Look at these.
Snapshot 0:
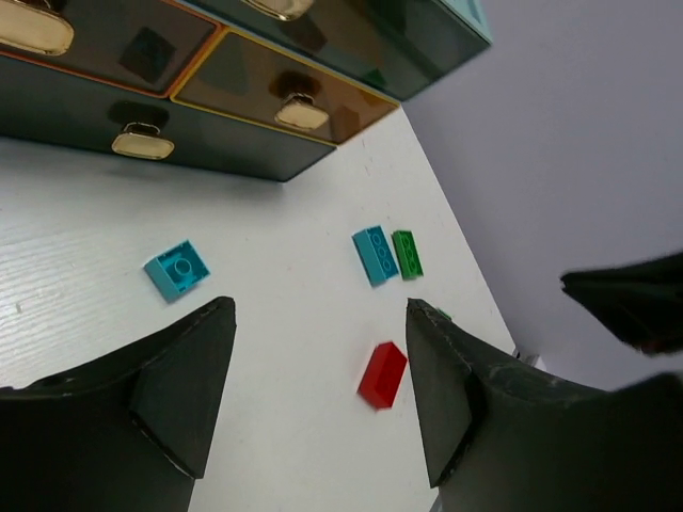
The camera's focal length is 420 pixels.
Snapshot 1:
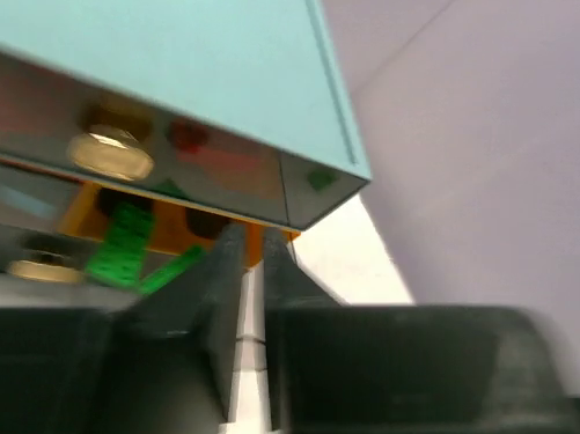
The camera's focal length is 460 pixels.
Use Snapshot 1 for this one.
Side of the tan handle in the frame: left.
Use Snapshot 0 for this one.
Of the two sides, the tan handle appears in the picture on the left.
